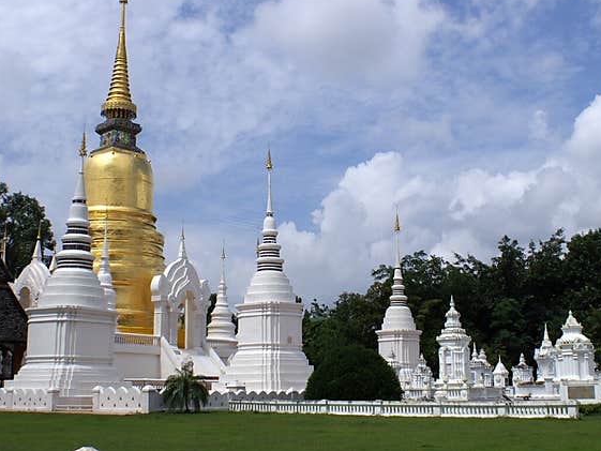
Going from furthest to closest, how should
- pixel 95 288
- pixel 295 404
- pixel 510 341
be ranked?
1. pixel 510 341
2. pixel 95 288
3. pixel 295 404

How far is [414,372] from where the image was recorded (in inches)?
1576

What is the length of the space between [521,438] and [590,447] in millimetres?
1722

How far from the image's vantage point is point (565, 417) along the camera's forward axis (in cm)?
2240

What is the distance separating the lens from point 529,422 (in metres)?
20.5

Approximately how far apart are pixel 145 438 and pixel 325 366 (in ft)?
44.1

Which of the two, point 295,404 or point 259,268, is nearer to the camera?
point 295,404

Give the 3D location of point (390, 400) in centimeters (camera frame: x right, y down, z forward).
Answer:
(288, 558, 2802)

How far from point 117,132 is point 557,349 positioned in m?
25.1

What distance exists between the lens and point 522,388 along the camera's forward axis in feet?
113

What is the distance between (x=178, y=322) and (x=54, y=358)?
38.5 feet

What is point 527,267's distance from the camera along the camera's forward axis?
64.4m

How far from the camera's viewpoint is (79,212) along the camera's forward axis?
35285 mm

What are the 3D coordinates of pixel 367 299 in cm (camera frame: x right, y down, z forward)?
(441, 482, 5690)

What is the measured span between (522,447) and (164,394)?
52.7ft

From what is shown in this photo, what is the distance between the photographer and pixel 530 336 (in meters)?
60.8

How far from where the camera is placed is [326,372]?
29.0m

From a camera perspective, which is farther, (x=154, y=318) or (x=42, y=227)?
(x=42, y=227)

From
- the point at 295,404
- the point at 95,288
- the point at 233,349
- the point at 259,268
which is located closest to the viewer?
the point at 295,404

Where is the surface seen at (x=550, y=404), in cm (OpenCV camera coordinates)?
(657, 470, 2297)

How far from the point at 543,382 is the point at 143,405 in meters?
14.8

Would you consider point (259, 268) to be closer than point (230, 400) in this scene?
No

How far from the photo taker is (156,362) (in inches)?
1532
